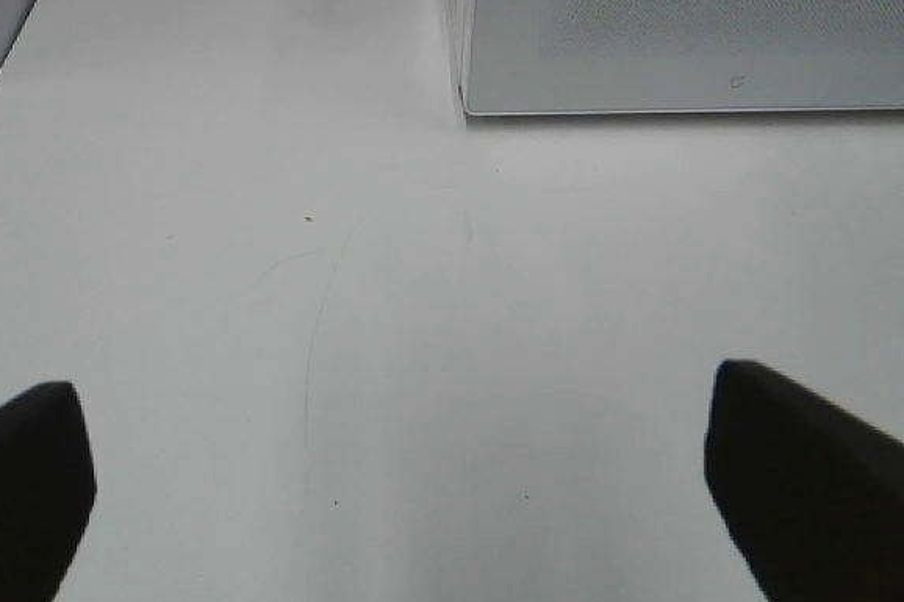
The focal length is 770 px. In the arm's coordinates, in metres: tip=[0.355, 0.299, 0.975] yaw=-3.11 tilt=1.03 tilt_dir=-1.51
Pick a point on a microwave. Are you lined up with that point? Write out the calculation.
Microwave: at (585, 10)
Spot straight below the gripper: below the picture
Error right in the picture ≈ 0.106 m
Error up in the picture ≈ 0.346 m
Picture right, in the arm's axes = (cos(yaw), sin(yaw)) = (cos(-3.11), sin(-3.11)) = (-1.000, -0.032)
Picture up, in the arm's axes = (-sin(yaw), cos(yaw)) = (0.032, -1.000)
Move = error right × picture right + error up × picture up = 0.106 × (-1.000, -0.032) + 0.346 × (0.032, -1.000) = (-0.095, -0.349) m
Target = tip + move = (0.355, 0.299) + (-0.095, -0.349) = (0.260, -0.050) m
Distance to move = √((-0.095)² + (-0.349)²) = 0.362 m
Lined up (within 0.02 m)? 0.362 ≥ 0.02, so no
